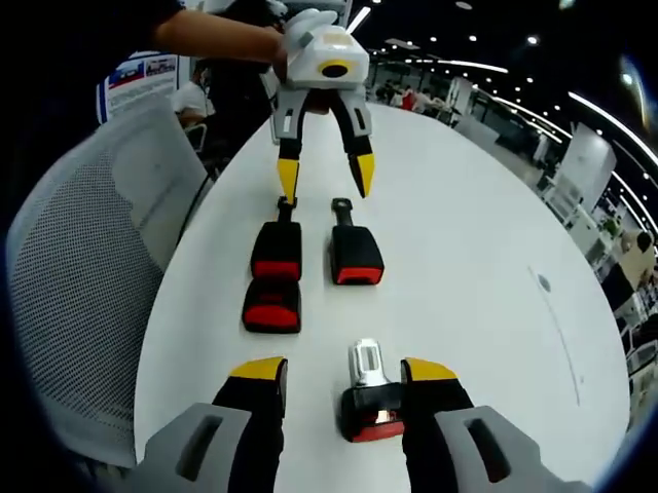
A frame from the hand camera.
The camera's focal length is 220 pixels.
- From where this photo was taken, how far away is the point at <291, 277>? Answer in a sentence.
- The camera is 203 mm from the point at <291, 277>.
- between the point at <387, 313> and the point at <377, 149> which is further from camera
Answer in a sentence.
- The farther one is the point at <377, 149>.
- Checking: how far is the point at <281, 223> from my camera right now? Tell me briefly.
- Close to 245 mm.
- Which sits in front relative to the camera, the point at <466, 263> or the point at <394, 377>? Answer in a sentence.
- The point at <394, 377> is the nearer one.
